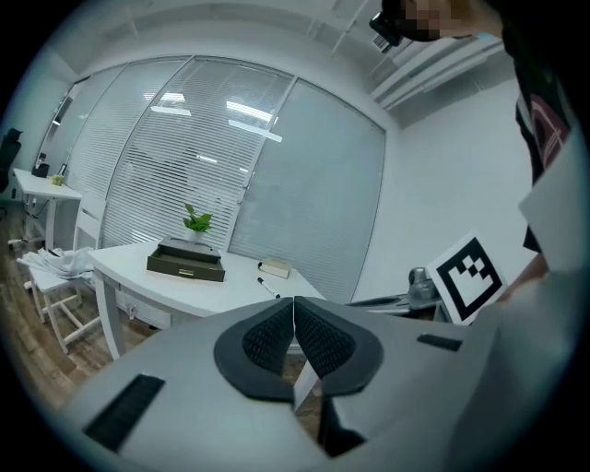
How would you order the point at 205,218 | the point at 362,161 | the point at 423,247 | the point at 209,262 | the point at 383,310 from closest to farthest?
the point at 383,310 < the point at 209,262 < the point at 205,218 < the point at 423,247 < the point at 362,161

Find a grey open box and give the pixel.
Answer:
[186,261]

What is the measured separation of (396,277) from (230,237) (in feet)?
4.223

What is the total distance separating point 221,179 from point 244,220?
1.016 ft

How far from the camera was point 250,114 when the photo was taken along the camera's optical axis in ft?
2.661

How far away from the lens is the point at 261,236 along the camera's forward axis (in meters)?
0.896

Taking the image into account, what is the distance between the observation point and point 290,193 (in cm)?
93.8

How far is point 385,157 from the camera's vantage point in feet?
3.893

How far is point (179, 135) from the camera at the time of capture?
0.678m

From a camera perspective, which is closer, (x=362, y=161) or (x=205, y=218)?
(x=205, y=218)

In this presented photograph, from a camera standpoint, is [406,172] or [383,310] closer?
[383,310]

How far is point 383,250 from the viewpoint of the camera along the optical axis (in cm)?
115.7

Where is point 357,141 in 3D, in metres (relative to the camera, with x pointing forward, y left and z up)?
(1.090, -0.585, 0.863)

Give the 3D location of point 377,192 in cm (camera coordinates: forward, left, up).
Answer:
(117.2, -78.6, 39.6)

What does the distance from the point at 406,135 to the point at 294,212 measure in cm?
171.8

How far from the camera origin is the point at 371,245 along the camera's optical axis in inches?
45.07

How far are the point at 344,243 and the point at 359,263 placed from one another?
256 mm

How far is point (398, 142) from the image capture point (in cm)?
125.8
